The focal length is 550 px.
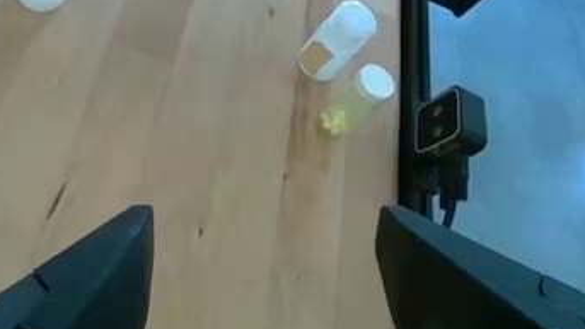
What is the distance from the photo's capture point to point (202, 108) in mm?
379

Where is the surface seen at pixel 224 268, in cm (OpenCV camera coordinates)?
(-4.3, 6.4, 34.1)

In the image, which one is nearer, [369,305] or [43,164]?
[43,164]

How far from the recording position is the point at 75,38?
353 mm

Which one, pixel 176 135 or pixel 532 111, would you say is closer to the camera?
pixel 176 135

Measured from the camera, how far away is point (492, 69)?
200.2cm

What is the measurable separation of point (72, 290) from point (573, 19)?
2697 mm

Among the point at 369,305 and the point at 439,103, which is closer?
the point at 369,305

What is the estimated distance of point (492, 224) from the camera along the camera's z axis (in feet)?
5.527

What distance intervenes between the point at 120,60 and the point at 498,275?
1.082 feet

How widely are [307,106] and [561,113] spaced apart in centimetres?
190.7

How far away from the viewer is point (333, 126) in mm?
421

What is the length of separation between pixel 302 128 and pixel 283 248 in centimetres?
9.5

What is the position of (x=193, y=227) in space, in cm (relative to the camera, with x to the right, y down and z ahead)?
(-6.2, 3.9, 34.1)

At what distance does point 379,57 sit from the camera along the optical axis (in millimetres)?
488

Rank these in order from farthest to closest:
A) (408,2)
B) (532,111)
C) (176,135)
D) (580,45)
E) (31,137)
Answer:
(580,45), (532,111), (408,2), (176,135), (31,137)

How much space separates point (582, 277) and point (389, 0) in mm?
1536

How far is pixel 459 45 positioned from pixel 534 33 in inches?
17.71

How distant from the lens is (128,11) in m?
0.381

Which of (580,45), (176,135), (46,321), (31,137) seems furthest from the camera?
(580,45)

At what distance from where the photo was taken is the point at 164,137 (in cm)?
35.6

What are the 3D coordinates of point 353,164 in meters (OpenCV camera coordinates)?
(0.044, 0.000, 0.424)

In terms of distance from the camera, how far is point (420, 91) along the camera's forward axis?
0.489 meters
